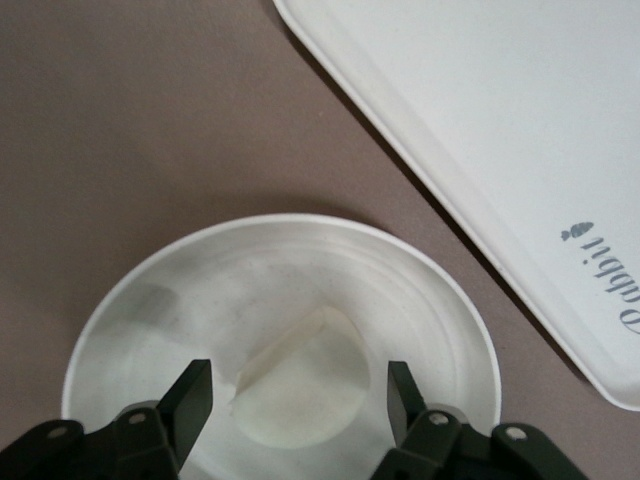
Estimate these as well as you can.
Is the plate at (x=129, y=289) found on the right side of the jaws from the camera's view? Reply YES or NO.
NO.

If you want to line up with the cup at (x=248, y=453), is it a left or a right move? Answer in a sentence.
I can't tell, because I don't see any cup.

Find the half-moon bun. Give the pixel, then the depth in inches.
(x=300, y=392), 7.7 in

